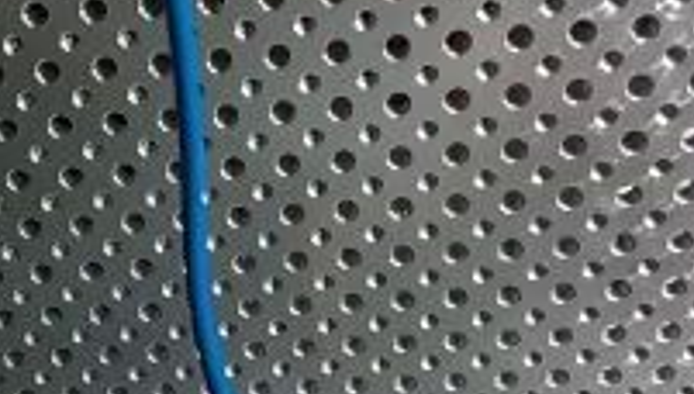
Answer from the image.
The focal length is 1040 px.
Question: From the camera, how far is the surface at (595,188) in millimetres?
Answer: 382 mm

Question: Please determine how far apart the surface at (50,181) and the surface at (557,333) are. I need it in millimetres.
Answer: 204 mm

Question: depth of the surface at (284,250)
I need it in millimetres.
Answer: 392 mm

